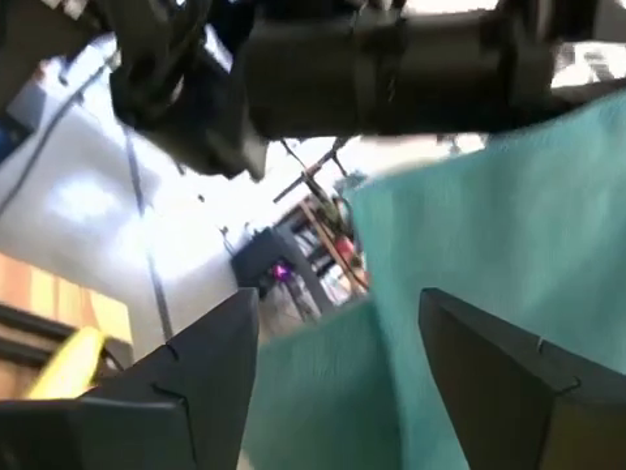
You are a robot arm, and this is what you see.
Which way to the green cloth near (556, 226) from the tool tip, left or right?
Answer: right
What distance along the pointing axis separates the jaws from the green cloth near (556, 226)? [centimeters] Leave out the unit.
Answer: 5.5
